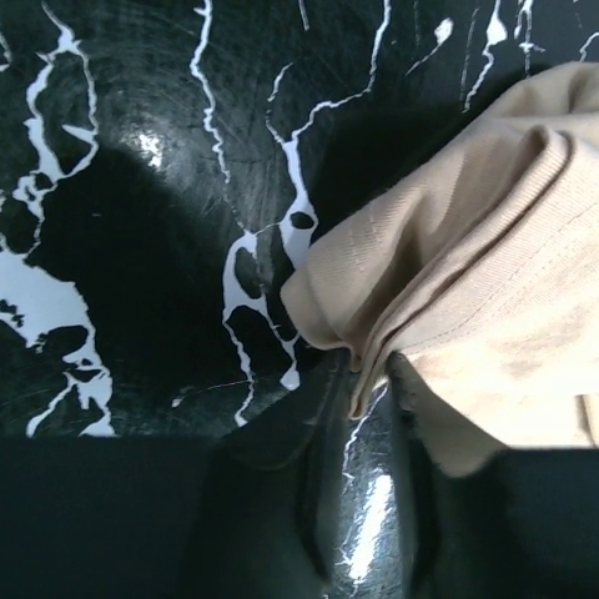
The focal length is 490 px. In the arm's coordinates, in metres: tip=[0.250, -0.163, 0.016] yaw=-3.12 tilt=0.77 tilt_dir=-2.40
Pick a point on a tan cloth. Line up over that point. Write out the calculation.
Tan cloth: at (575, 315)
Spot straight below the gripper: (356, 359)
Gap right in the image ≈ 0.054 m
Gap up in the image ≈ 0.017 m
Image right, in the arm's axes = (cos(yaw), sin(yaw)) = (cos(-3.12), sin(-3.12)) = (-1.000, -0.022)
Image up, in the arm's axes = (-sin(yaw), cos(yaw)) = (0.022, -1.000)
Move = gap right · image right + gap up · image up = 0.054 · (-1.000, -0.022) + 0.017 · (0.022, -1.000) = (-0.054, -0.018) m
New position = tip + move = (0.250, -0.163) + (-0.054, -0.018) = (0.196, -0.181) m
Length of the move = √((-0.054)² + (-0.018)²) = 0.057 m
Lined up before moving (within 0.02 m)? 0.057 ≥ 0.02, so no
